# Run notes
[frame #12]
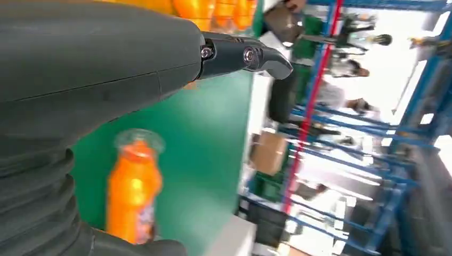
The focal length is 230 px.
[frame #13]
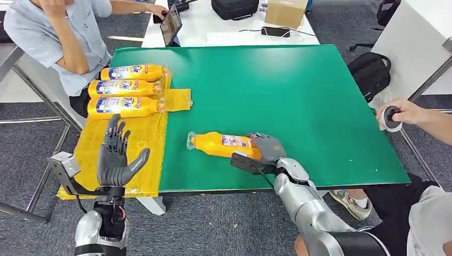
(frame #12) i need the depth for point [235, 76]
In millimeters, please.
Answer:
About 789 millimeters.
